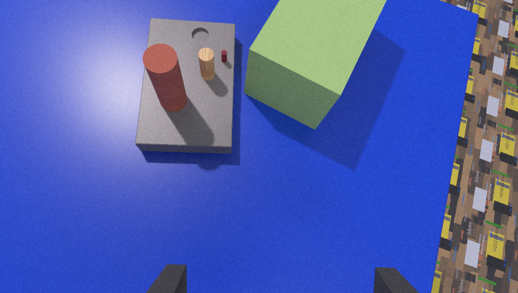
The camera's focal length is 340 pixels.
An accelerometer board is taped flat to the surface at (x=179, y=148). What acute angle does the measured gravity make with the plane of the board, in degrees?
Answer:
1°
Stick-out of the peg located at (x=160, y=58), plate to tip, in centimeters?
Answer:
5.4 cm
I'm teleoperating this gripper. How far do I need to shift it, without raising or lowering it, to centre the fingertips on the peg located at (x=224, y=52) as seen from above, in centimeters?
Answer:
15.4 cm
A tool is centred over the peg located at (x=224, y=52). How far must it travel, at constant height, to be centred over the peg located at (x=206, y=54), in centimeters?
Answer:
1.7 cm
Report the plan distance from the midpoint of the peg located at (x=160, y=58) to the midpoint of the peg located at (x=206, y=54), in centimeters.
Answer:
3.2 cm
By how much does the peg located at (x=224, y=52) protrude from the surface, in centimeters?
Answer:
1.1 cm
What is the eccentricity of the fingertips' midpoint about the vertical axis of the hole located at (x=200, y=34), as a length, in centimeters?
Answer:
17.9 cm
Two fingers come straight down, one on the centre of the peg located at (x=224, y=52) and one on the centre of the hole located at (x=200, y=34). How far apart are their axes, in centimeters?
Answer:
2.9 cm
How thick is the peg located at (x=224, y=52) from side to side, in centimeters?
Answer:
0.4 cm
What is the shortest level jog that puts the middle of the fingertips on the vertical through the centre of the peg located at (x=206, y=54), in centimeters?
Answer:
14.4 cm
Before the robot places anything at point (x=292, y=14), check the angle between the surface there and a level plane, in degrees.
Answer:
0°
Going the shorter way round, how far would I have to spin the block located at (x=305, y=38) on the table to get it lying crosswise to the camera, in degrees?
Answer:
63°
